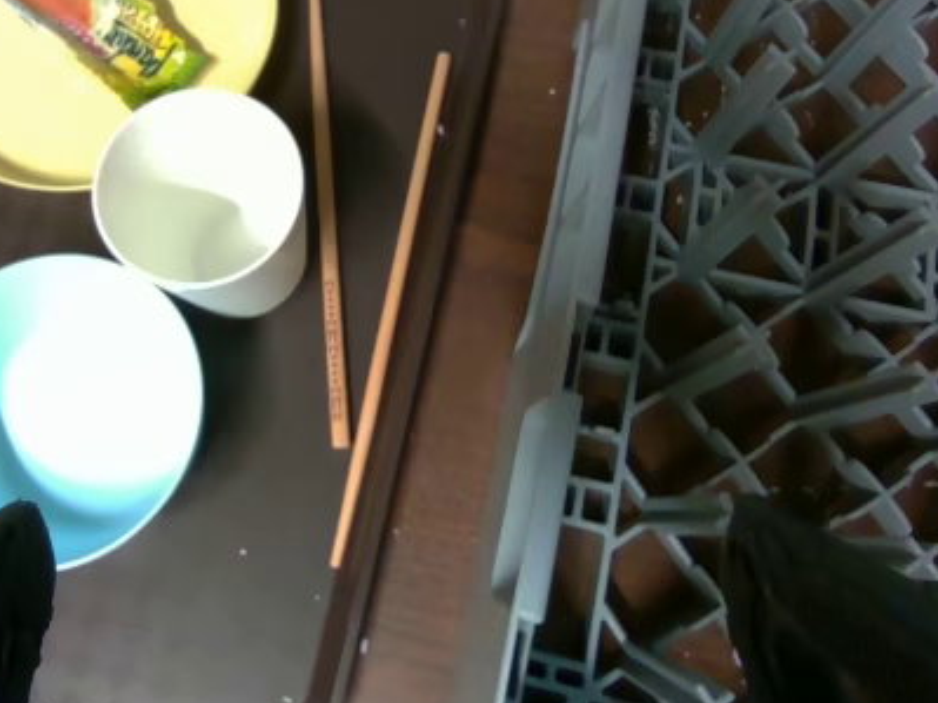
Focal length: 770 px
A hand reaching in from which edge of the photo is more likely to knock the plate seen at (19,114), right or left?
left
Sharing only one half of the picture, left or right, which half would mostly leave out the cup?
right
